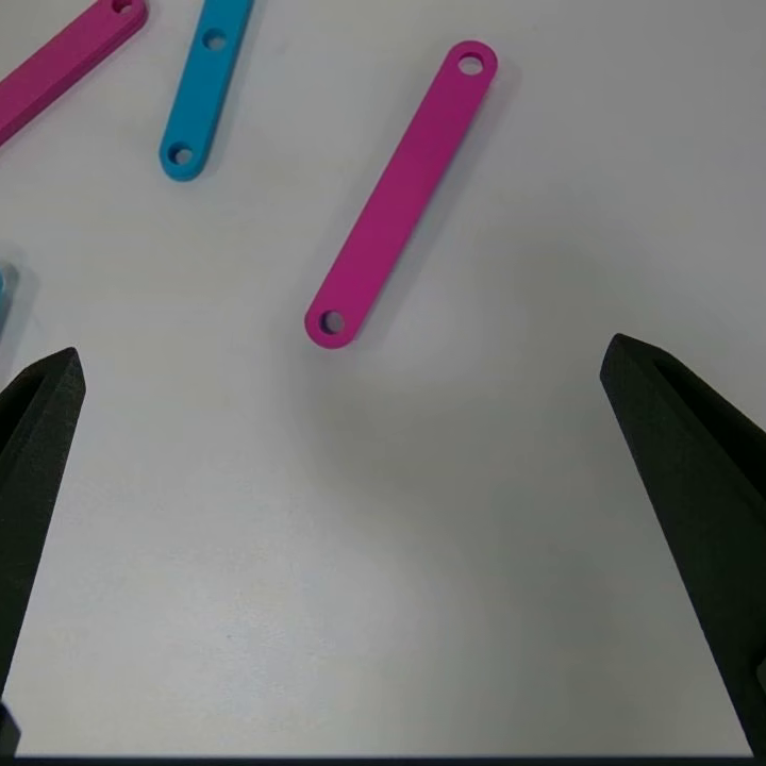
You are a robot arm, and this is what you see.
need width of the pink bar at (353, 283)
about 0.8 inches
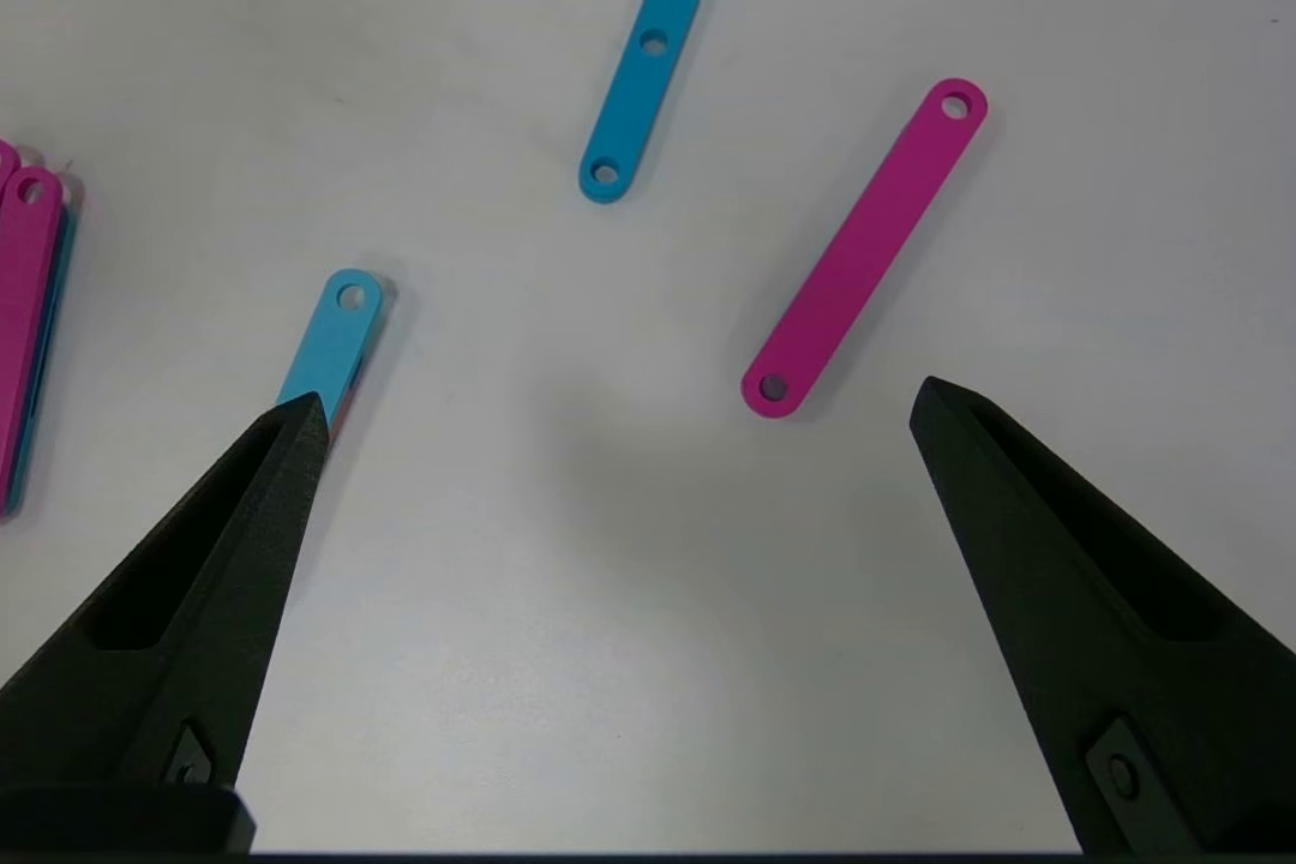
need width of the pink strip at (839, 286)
about 0.7 inches
